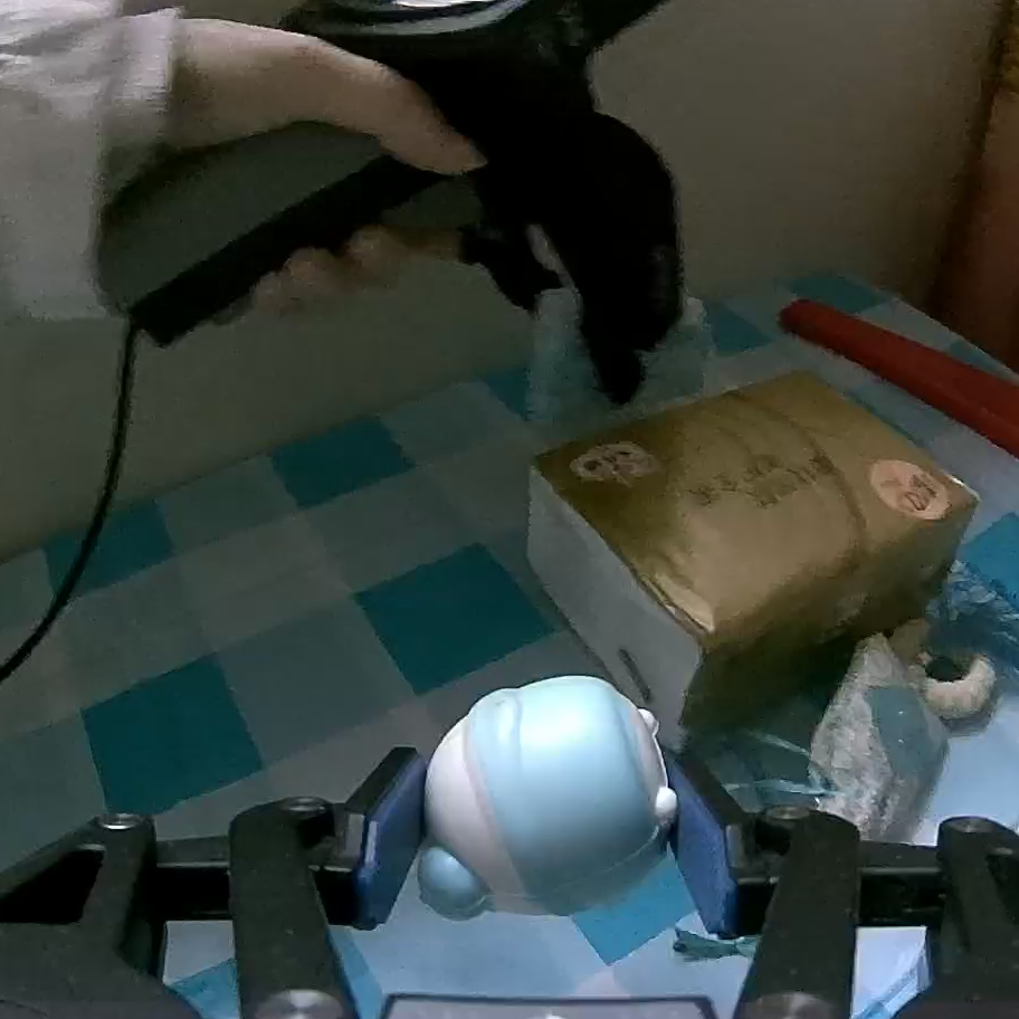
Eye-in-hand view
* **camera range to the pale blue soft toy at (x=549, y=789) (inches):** 4.9
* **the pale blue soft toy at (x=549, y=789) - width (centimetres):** 4.0
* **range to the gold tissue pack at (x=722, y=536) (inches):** 9.6
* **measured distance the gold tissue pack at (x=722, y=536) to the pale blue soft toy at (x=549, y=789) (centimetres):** 13.8
